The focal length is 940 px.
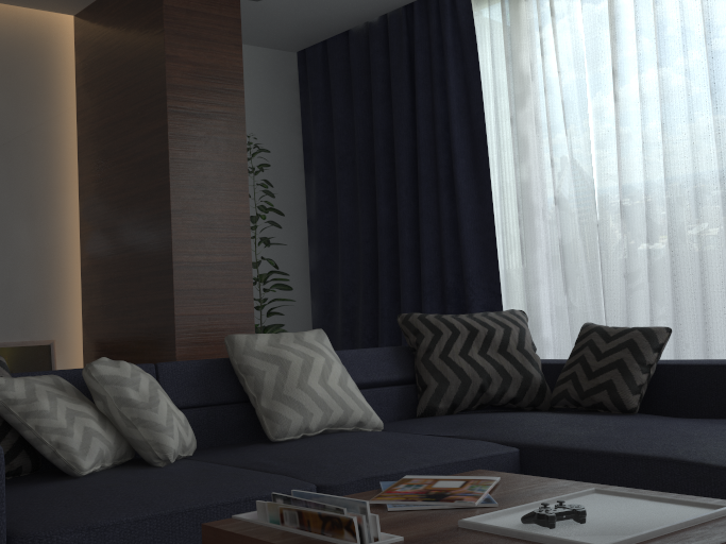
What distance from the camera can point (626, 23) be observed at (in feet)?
14.8

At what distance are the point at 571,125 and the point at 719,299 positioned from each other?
1.12m

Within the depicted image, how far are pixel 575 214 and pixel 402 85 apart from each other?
138 centimetres

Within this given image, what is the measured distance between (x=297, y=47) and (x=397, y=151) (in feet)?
3.94

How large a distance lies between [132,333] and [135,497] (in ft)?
8.23

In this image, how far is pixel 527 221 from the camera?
4.95 metres

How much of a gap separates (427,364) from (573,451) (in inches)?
42.3

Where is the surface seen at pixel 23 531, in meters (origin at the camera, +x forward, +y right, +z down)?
(2.04, -0.75, 0.57)

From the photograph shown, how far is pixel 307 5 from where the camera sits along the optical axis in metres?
5.38

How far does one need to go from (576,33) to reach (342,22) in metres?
1.60

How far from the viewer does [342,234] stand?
19.5ft

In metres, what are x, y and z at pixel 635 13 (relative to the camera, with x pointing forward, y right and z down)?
(4.46, 1.27, -1.22)

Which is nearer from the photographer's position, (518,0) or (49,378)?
(49,378)

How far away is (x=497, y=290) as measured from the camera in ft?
16.6

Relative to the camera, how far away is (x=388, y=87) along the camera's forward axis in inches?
224

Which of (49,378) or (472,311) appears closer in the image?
(49,378)

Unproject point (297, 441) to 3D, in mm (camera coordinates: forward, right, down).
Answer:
(3211, -226, 576)

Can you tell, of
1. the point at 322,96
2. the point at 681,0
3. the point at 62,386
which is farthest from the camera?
the point at 322,96

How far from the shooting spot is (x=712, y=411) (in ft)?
11.5

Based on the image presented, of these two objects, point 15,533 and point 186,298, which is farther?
point 186,298

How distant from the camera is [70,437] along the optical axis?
2.60 meters

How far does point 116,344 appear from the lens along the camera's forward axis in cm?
485

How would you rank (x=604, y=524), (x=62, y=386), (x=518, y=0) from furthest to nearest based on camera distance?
(x=518, y=0)
(x=62, y=386)
(x=604, y=524)
